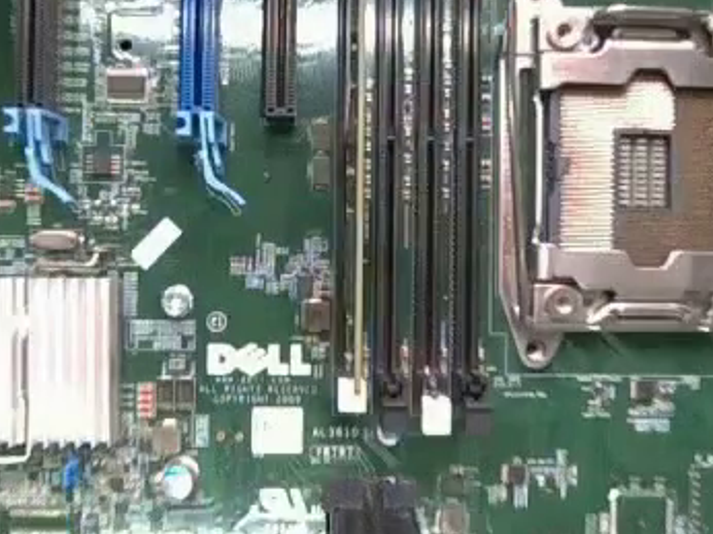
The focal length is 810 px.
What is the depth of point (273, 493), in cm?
20.8
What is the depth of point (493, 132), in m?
0.211
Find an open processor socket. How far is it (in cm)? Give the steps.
Pixel: (641, 165)
Opposite edges: (643, 9), (643, 330)
Apparent span = 330 - 9 = 321 px
Physical span ≈ 8.3 cm
Depth = focal length × physical span / apparent span = 810 × 8.3 / 321 = 20.9 cm
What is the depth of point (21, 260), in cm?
20.6
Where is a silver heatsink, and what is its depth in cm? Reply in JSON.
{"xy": [17, 359], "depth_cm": 19.7}
